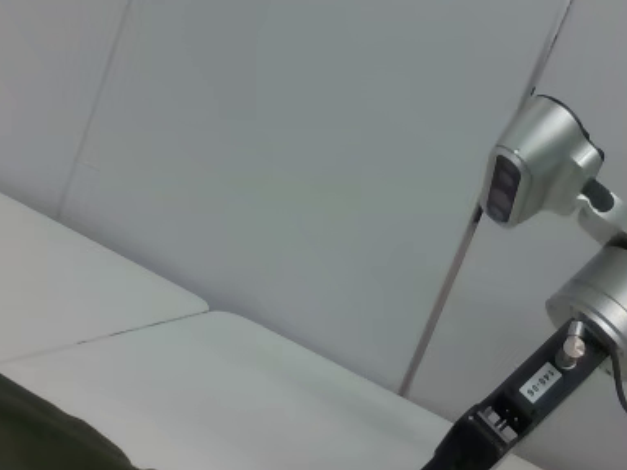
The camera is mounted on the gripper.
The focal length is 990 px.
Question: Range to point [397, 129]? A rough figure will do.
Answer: ~85 cm

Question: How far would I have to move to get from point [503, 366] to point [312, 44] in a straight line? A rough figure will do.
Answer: ~32 cm

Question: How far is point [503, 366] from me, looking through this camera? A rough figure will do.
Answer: ~83 cm

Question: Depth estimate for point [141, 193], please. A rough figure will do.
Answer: ~93 cm

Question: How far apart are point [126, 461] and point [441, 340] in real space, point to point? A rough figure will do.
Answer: ~40 cm

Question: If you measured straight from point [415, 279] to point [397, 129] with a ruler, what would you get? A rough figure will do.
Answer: ~13 cm

